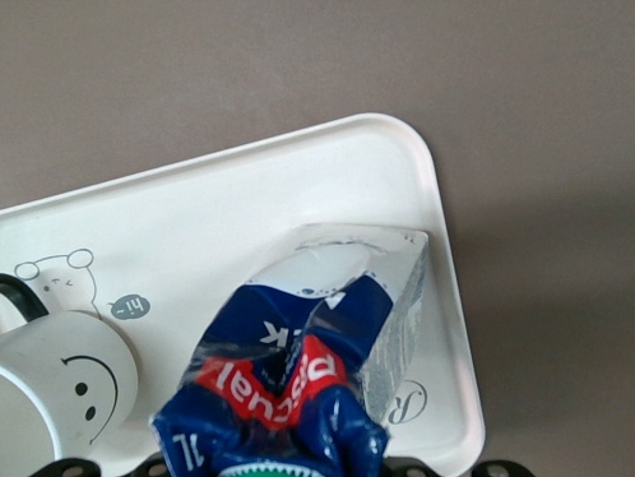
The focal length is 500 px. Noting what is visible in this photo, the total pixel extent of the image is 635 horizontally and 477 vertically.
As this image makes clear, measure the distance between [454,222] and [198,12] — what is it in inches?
7.35

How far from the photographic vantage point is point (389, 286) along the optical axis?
0.162m

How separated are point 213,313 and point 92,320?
0.262ft

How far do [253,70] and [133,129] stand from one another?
0.269ft

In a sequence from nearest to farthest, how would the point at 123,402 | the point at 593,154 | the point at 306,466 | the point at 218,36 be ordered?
the point at 306,466 → the point at 593,154 → the point at 218,36 → the point at 123,402

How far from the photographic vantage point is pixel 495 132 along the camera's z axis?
26.4 centimetres

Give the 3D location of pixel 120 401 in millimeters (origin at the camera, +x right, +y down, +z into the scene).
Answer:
(-120, 99, 298)

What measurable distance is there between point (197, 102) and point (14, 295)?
0.549 ft

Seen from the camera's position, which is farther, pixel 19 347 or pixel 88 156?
pixel 88 156

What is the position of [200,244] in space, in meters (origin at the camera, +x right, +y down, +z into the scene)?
(-0.071, 0.004, 0.301)

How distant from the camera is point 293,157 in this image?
283 millimetres

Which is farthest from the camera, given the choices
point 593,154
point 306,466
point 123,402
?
point 123,402

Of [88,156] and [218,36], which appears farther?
[88,156]

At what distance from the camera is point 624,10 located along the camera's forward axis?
0.245 metres

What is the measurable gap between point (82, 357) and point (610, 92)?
0.321 m

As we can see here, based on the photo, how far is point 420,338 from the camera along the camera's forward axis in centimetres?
28.6

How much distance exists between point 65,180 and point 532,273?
0.942ft

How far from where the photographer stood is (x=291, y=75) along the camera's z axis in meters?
0.278

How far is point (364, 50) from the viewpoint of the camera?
0.269 m

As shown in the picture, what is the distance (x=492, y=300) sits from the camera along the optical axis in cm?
27.9

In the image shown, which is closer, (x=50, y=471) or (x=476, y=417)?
(x=50, y=471)

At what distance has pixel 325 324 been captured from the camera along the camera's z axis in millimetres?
125

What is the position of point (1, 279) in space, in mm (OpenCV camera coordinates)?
(-193, 25, 300)
